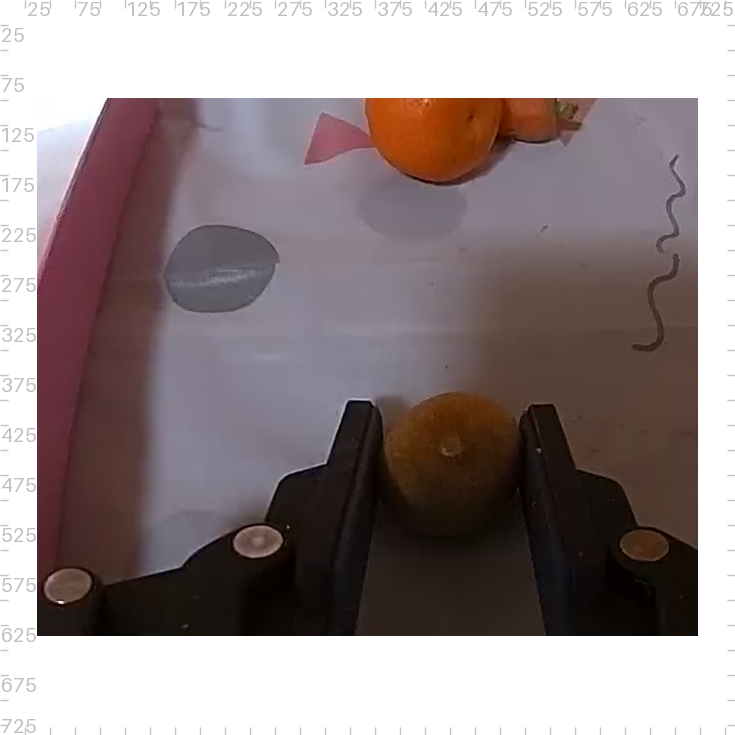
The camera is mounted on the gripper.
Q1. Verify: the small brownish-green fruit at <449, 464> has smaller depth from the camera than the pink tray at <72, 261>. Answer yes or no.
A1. Yes

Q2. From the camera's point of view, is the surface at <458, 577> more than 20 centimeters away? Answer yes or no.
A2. No

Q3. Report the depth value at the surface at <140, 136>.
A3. 18.3 centimeters

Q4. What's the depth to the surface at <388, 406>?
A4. 13.3 centimeters

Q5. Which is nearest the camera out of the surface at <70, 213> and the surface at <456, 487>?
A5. The surface at <456, 487>

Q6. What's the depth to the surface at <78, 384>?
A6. 13.4 centimeters

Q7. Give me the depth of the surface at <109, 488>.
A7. 12.3 centimeters

